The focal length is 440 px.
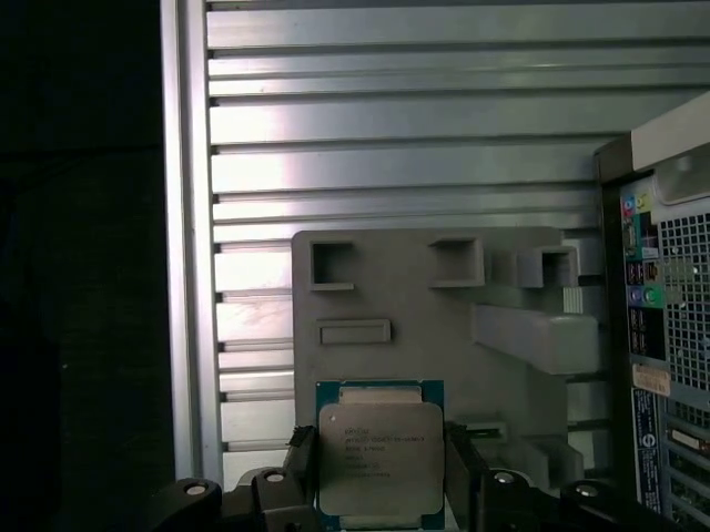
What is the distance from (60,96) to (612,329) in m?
1.411

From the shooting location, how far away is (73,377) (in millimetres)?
1171

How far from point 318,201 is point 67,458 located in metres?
1.226

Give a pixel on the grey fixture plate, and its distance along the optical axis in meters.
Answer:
(388, 288), 0.349 meters

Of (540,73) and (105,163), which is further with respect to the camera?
(105,163)

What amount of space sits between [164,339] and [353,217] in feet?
3.240

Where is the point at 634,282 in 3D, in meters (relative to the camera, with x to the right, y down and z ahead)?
(0.215, 0.008, 0.335)

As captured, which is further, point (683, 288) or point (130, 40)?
point (130, 40)

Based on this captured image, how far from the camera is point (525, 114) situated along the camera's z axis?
362mm

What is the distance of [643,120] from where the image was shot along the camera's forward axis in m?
0.364

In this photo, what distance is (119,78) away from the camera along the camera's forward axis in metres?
1.187

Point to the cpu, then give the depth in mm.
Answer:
(379, 457), 148 mm

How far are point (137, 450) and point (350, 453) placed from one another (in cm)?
125.1

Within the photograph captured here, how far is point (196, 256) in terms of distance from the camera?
0.352 m

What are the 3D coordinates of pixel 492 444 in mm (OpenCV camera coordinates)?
(110, 138, 348)

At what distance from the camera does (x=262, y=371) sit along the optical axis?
0.351m

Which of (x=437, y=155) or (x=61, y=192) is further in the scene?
(x=61, y=192)

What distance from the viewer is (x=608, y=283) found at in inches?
13.51

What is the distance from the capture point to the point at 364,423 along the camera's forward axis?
0.149 meters
